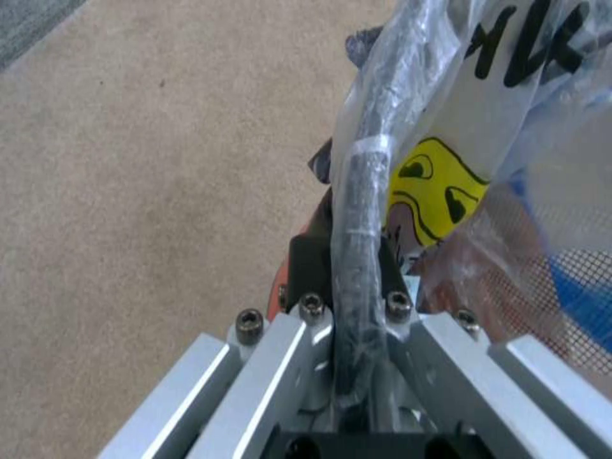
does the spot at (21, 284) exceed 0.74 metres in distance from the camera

no

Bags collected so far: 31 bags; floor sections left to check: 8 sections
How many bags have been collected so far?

So far, 31 bags have been collected.

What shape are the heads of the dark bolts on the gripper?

round

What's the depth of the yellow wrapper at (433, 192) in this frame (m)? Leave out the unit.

0.18

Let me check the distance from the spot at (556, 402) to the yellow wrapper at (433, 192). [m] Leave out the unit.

0.13

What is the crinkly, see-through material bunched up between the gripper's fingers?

clear plastic

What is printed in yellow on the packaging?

It has a yellow cartoon face with big eyes.

